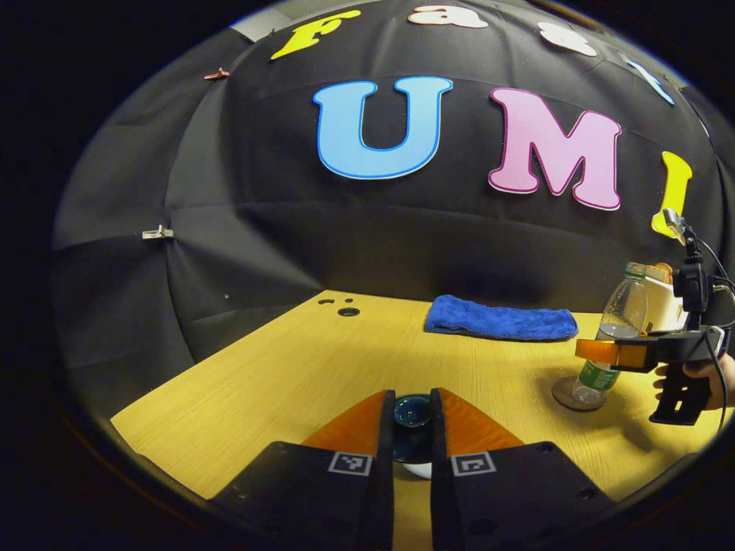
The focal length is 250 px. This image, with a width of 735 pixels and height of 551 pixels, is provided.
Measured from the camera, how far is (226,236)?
2.174 feet

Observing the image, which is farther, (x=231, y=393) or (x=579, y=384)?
(x=231, y=393)

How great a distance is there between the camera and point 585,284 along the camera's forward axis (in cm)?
44.8

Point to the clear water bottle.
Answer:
(619, 321)

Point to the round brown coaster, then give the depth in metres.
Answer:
(567, 398), 0.217 metres

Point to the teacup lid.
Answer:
(413, 417)

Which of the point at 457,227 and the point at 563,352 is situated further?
the point at 457,227

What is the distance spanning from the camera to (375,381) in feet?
1.118

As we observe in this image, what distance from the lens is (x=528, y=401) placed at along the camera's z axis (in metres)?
0.242

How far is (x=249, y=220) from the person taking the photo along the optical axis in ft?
2.252

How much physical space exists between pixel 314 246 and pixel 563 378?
673 millimetres

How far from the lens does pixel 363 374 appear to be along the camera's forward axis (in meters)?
0.358

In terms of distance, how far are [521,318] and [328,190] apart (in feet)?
1.914

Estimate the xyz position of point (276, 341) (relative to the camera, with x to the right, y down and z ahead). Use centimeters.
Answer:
(-19.1, 15.1, 46.6)

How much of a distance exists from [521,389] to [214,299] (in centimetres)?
82.3

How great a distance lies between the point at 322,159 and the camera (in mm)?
537

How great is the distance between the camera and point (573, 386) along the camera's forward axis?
0.222m

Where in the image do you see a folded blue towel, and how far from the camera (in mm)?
[501, 319], 488 mm

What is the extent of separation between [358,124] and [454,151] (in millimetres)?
235

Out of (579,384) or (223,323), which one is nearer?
(579,384)

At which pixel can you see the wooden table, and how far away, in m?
(285, 368), 0.373 m

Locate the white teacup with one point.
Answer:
(416,468)

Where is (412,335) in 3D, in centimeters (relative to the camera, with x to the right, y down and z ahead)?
(9.0, 14.1, 48.3)
